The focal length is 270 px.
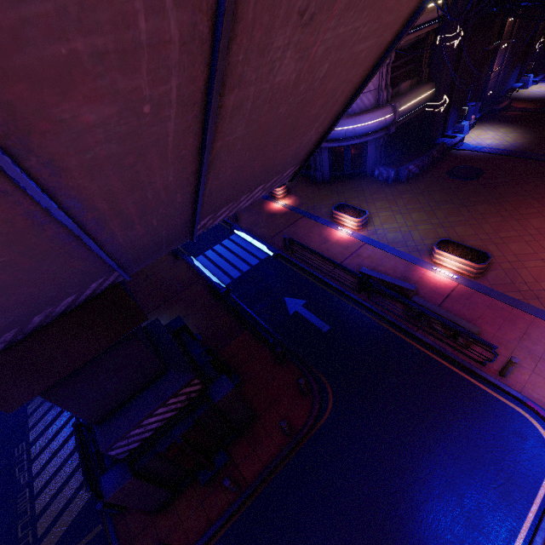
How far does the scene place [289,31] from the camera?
2.11 m

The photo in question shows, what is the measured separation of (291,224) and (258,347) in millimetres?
9241

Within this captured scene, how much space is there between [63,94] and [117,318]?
4713mm

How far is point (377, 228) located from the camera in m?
16.3

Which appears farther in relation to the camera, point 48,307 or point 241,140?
point 48,307

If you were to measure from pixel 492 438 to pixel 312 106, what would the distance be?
35.2 feet

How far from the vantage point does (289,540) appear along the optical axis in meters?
7.67

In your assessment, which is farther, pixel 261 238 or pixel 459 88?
pixel 459 88

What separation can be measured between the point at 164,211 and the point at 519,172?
75.1ft

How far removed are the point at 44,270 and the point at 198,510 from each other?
9136 mm

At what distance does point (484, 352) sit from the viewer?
10070mm

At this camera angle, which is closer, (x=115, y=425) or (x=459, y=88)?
(x=115, y=425)

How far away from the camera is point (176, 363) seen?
778 centimetres

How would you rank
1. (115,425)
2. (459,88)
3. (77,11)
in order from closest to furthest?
(77,11) < (115,425) < (459,88)

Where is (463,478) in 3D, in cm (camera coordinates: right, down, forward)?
(553, 595, 789)

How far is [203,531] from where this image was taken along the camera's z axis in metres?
8.01

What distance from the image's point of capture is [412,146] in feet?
73.5

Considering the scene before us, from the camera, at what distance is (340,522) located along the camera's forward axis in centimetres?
773

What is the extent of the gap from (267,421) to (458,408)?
21.3ft

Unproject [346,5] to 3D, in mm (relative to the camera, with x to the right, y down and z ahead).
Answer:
(613, -2222, 2268)

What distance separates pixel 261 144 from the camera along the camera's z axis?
3.68 metres

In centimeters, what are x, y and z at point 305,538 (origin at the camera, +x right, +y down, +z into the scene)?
(92, 745, 763)

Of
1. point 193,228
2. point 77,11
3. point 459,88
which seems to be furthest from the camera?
point 459,88
